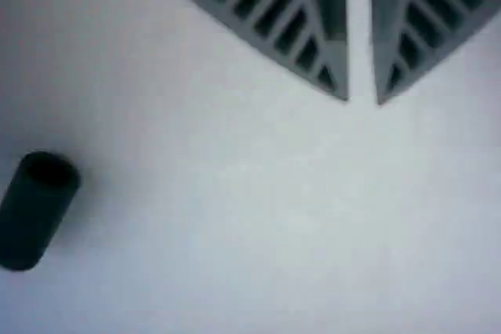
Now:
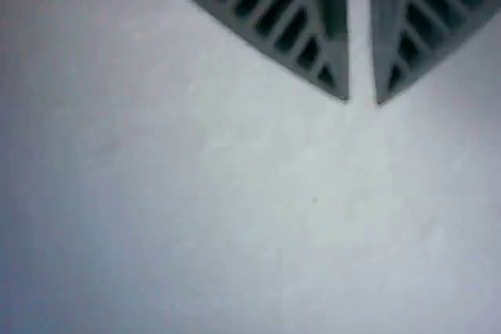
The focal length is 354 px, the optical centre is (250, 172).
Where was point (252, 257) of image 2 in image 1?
[245, 306]
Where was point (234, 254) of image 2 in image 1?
[229, 303]
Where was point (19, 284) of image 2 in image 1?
[35, 328]
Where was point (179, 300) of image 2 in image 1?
out of view
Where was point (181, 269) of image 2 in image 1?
[182, 316]
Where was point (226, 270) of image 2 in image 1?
[222, 318]
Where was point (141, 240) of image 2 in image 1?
[147, 289]
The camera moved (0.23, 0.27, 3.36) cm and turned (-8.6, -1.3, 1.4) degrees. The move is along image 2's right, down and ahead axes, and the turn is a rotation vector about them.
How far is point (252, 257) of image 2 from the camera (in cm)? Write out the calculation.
Match in image 1: (245, 306)
Lens distortion: small
Without the rotation = (245, 306) rotated by (8.6, 1.3, -1.4) degrees = (256, 248)
Shift in y = 248 − 257 = -9 px, too small to triangulate
Depth ≈ 17.6 cm
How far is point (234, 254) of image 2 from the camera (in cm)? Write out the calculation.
Match in image 1: (229, 303)
Lens distortion: small
Without the rotation = (229, 303) rotated by (8.6, 1.3, -1.4) degrees = (240, 246)
Shift in y = 246 − 254 = -8 px, too small to triangulate
Depth ≈ 17.8 cm
